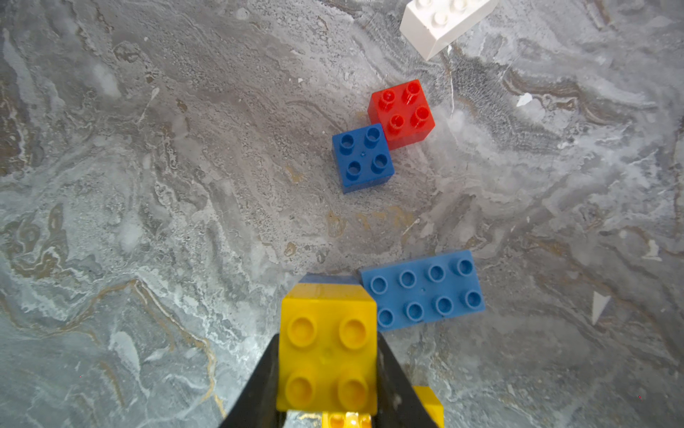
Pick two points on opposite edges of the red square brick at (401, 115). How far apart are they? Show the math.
Actual size ≈ 3.2 cm
Opposite edges: (376, 123), (429, 107)
Size in pixels = sqrt((429 - 376)^2 + (123 - 107)^2) = 55 px
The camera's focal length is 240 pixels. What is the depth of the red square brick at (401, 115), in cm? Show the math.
Depth = focal length * actual size / size in pixels = 240 * 3.2 / 55 = 14.0 cm
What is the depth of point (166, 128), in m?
0.171
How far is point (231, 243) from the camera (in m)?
0.158
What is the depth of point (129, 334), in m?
0.152
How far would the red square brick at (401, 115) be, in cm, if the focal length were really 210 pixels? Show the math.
Depth = focal length * actual size / size in pixels = 210 * 3.2 / 55 = 12.2 cm
